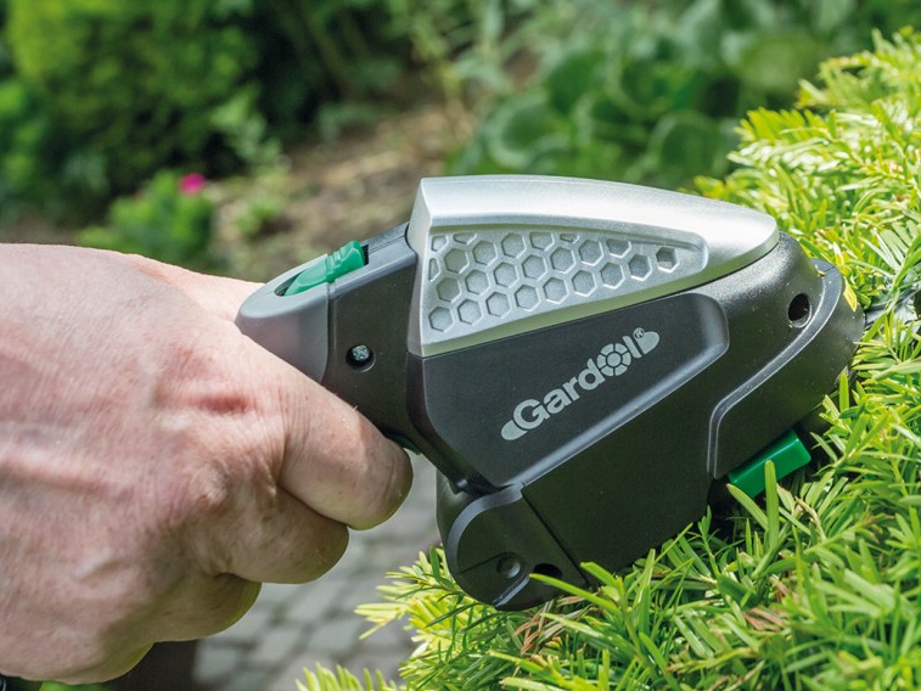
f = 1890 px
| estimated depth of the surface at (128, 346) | 50.1 cm |
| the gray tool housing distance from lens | 49.6 cm |
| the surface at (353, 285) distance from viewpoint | 49.9 cm |
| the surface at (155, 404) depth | 49.8 cm |
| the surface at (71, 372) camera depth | 49.9 cm |
